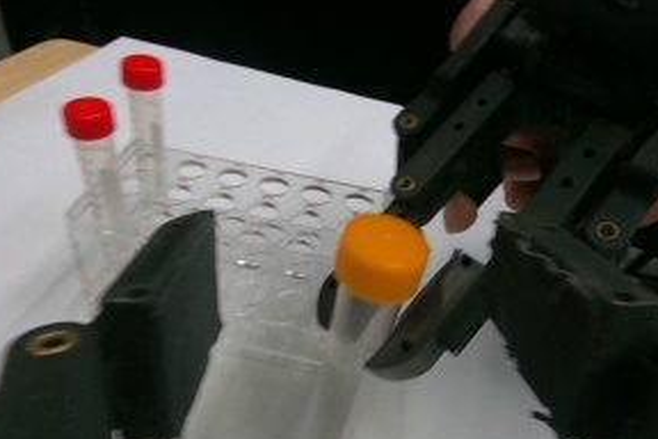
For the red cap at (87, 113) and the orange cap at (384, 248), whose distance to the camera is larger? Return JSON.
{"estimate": "red cap"}
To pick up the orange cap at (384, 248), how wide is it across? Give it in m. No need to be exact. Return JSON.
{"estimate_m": 0.02}
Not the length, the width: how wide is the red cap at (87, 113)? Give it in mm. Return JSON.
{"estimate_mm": 17}
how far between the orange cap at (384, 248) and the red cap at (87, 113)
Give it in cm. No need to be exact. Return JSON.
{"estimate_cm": 15}
